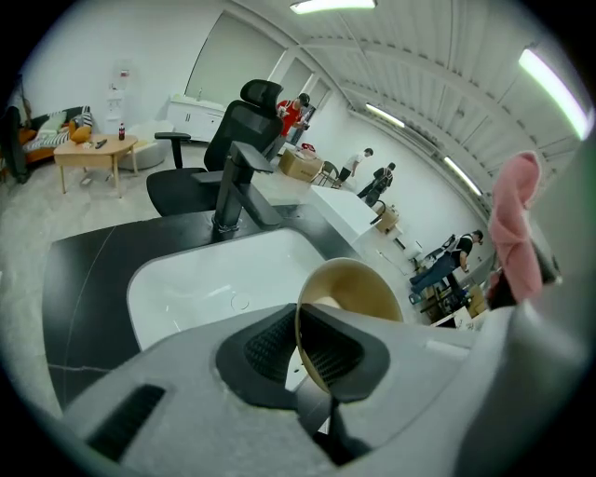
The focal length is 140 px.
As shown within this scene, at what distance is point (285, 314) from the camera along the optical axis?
86 mm

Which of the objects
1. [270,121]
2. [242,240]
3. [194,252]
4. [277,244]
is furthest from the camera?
[270,121]

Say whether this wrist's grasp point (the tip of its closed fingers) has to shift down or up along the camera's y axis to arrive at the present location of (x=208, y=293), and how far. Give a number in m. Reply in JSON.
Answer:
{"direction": "down", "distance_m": 0.099}

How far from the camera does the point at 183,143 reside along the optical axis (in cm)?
192.4

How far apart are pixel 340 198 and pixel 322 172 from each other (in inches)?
86.99

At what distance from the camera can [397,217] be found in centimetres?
358.7

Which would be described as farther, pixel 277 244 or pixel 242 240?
pixel 277 244

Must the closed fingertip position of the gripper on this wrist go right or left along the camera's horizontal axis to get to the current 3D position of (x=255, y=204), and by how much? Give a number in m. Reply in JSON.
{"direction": "left", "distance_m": 0.075}

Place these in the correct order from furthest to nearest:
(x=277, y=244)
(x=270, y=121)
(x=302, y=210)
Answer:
(x=270, y=121) → (x=302, y=210) → (x=277, y=244)

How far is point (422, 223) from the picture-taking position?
362.4 cm

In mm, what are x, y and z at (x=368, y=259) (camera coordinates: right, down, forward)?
(1272, 460, 2376)

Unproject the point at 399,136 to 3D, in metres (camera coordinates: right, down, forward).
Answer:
(3.235, -3.142, 3.390)

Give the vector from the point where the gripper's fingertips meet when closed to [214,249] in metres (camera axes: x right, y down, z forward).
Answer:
(-0.185, -0.022, 0.161)

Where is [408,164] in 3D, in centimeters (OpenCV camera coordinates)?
(352.8, -223.9, 355.0)

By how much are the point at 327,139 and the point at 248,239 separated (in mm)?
5602

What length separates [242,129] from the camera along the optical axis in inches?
29.80

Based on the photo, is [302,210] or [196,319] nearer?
[196,319]

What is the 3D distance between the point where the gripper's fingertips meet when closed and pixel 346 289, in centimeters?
5.2

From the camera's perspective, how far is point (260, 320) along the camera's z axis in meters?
0.072

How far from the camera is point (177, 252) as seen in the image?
8.20 inches

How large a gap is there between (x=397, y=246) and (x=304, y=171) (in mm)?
3535

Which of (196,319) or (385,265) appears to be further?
(385,265)

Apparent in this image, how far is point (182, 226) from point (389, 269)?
3.214 m

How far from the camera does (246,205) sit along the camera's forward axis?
211 mm

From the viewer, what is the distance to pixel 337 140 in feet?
15.215

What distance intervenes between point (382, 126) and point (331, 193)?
14.347 feet

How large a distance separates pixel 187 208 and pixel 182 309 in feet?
2.021
